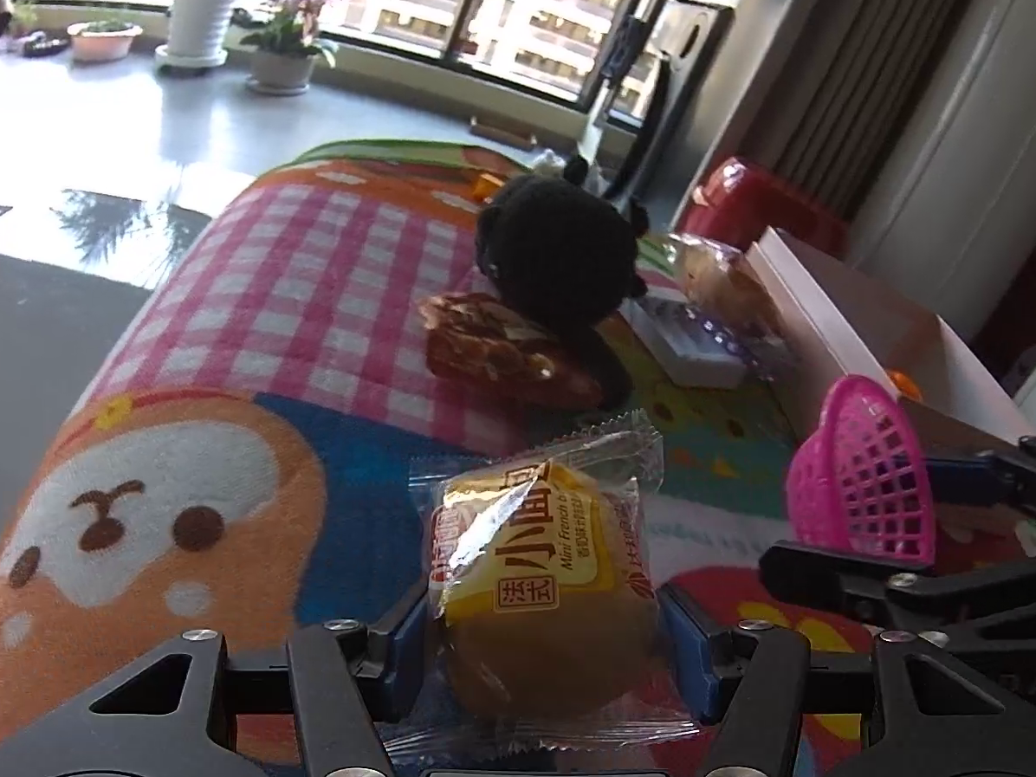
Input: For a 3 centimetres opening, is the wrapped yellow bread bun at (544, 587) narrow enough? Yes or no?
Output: no
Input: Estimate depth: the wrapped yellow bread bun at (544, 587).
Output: 12.9 centimetres
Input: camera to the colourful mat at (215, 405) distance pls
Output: 21.1 centimetres
